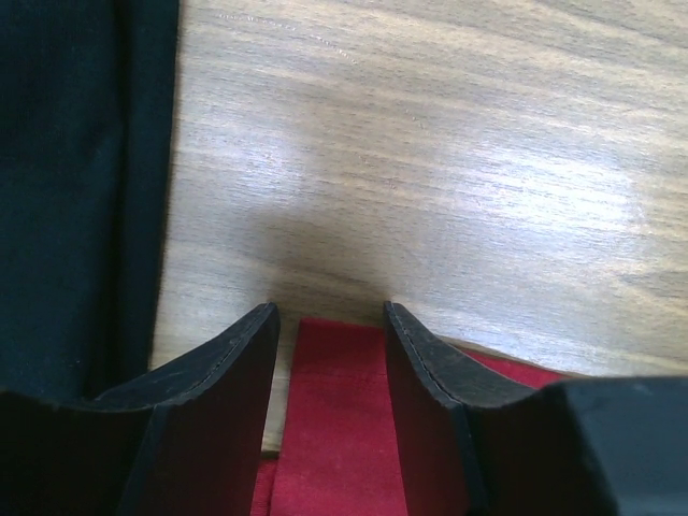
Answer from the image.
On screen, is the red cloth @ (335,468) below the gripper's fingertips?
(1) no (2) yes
2
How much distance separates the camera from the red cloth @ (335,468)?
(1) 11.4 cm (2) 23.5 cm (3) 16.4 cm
3
